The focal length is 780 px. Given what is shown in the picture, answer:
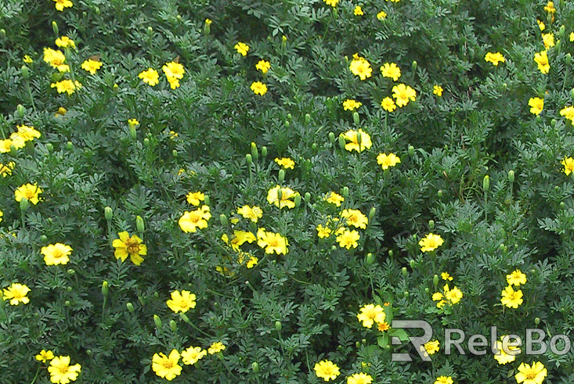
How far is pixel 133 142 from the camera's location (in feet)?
10.4

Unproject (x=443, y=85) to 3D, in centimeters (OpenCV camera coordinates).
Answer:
(78, -53, 384)

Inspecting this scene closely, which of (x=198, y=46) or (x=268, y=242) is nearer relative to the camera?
(x=268, y=242)

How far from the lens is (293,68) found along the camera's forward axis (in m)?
3.66

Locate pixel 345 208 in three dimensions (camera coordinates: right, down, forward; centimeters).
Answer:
(23, 6, 303)

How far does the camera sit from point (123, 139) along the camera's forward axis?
314 centimetres

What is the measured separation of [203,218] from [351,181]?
2.11ft

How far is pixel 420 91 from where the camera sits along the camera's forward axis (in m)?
3.73

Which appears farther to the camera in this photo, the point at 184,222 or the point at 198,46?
the point at 198,46

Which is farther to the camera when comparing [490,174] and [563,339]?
[490,174]

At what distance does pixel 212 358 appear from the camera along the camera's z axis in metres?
2.81

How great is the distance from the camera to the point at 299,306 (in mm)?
2866

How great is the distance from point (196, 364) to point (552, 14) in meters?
2.71

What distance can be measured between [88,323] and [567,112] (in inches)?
86.2

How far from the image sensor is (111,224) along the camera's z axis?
9.66ft

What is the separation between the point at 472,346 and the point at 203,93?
63.6 inches

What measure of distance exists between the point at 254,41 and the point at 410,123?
2.93ft

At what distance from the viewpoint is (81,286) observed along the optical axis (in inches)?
115

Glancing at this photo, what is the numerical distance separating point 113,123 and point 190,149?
1.13 ft

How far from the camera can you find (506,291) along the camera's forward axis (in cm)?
277

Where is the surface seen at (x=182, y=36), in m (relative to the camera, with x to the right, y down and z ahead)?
(-0.50, -0.75, 3.76)
